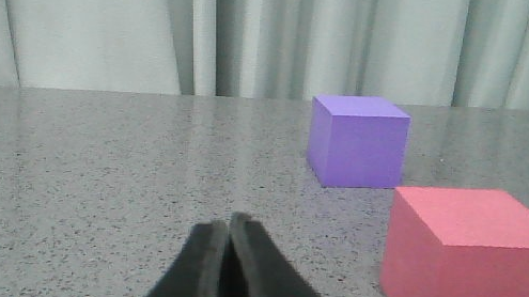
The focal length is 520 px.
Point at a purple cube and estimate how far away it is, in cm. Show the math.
Location: (359, 134)
Edge pixels: (309, 138), (405, 145)
Apparent span = sqrt((405 - 309)**2 + (145 - 138)**2) = 96 px
Actual span ~ 8.0 cm
Distance from the camera = focal length * actual span / apparent span = 520 * 8.0 / 96 = 43.3 cm
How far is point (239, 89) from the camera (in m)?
0.683
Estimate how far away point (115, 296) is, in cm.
26.7
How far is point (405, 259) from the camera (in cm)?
25.7
